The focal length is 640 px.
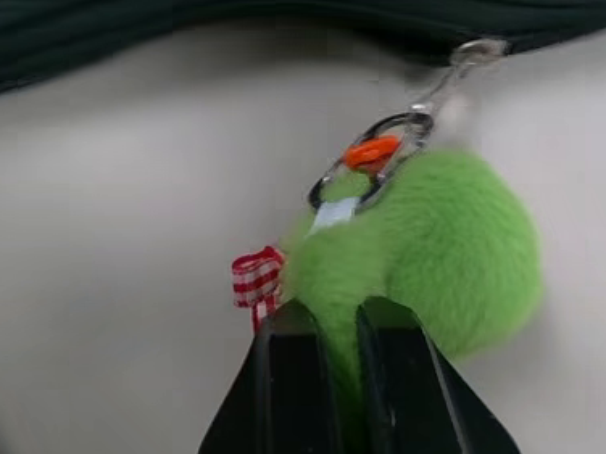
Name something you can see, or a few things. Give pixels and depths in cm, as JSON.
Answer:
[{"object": "small plush charm", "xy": [437, 243], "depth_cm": 10.3}]

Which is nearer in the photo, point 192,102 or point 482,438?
point 482,438

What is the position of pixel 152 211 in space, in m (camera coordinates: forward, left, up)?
(0.135, 0.032, 0.003)

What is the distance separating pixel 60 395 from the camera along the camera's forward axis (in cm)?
12.2

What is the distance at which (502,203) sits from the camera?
0.110 metres

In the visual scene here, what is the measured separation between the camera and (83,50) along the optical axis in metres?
0.131

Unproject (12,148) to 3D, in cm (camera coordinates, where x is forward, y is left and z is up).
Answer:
(13.3, 6.2, 1.7)

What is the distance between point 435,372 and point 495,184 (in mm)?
50

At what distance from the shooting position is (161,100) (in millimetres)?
139

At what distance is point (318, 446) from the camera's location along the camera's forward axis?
0.210 ft

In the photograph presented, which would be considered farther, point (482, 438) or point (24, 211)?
point (24, 211)

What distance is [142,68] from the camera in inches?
5.47

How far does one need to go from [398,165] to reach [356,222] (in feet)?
0.057

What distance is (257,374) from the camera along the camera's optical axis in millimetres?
76

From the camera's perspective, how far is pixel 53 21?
12.5 cm

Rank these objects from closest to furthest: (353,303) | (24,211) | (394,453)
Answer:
(394,453) < (353,303) < (24,211)

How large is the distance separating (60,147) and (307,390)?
9.0cm
